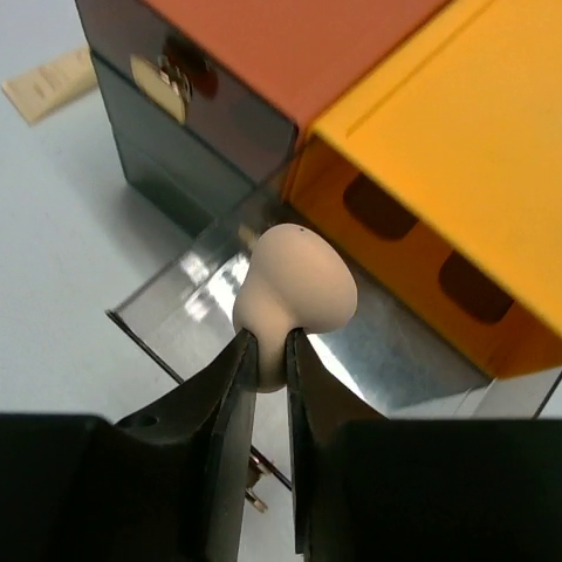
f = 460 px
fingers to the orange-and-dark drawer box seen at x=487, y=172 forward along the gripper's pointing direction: 9.7 centimetres
